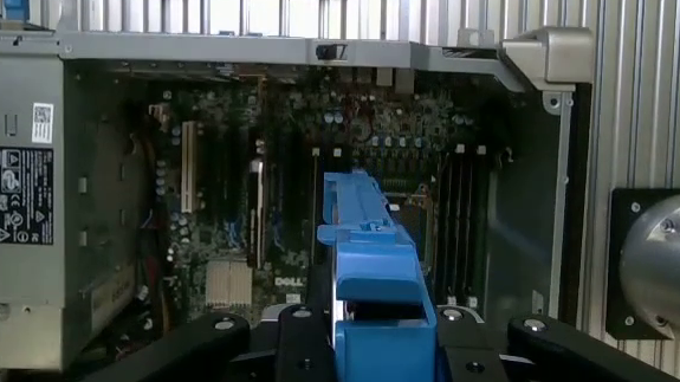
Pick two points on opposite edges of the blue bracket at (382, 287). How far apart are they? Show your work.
True size ≈ 2.1 cm
Opposite edges: (335, 295), (423, 282)
Size in pixels = √((423 − 335)² + (295 − 282)²) = 89 px
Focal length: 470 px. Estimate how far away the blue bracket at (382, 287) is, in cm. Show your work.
Distance from the camera = focal length × true size ÷ size in pixels = 470 × 2.1 ÷ 89 = 11.1 cm
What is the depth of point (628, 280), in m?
0.480
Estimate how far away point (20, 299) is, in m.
0.310
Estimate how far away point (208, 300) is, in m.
0.460
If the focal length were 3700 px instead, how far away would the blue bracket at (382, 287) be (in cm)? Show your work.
Distance from the camera = focal length × true size ÷ size in pixels = 3700 × 2.1 ÷ 89 = 87.3 cm
